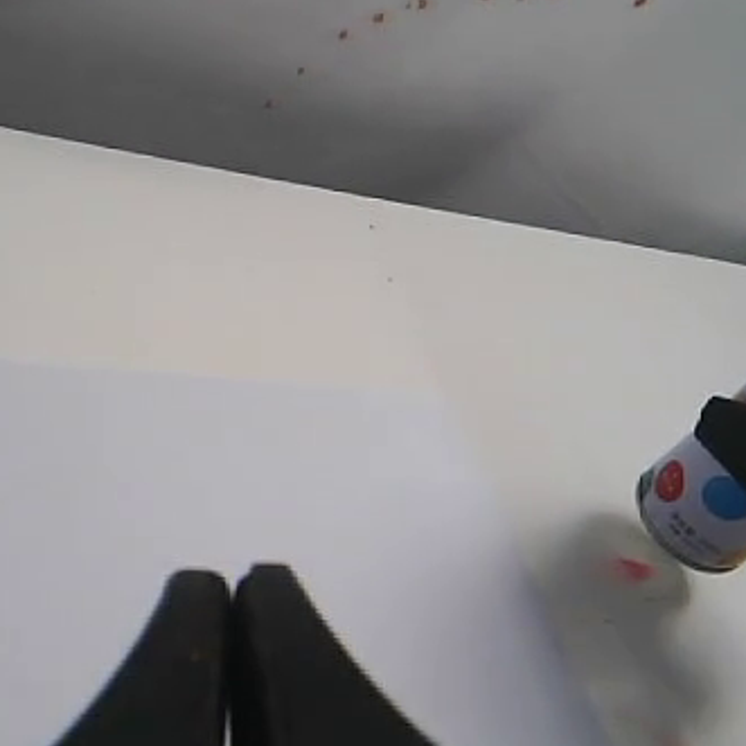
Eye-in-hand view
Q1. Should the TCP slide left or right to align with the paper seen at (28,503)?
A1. left

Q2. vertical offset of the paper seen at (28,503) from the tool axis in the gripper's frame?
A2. 0.124 meters down

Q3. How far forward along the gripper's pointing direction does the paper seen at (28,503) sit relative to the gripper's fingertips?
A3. about 0.300 meters

